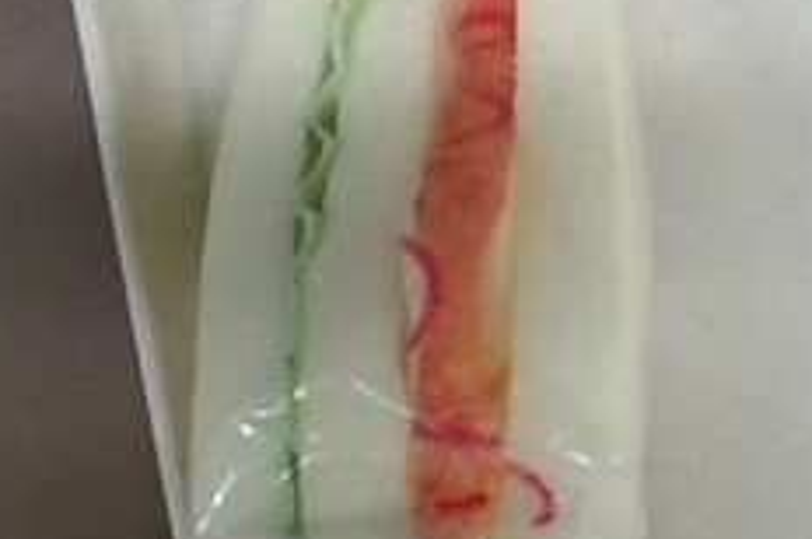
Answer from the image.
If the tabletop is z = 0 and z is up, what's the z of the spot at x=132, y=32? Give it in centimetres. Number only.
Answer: 0.0
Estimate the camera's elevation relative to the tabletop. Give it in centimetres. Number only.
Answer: 20.3
